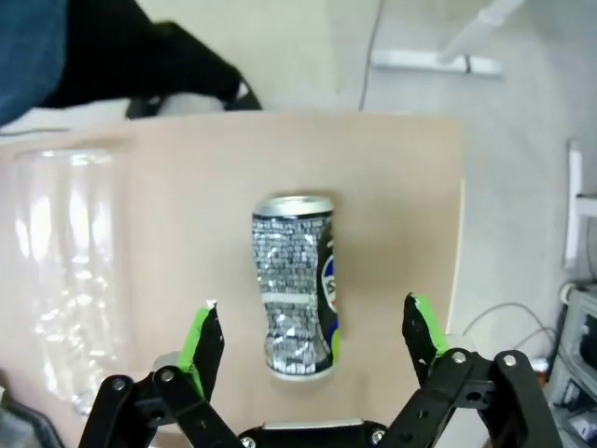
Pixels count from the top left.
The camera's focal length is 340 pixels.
the can real width - 0.048 m
range to the can - 0.196 m
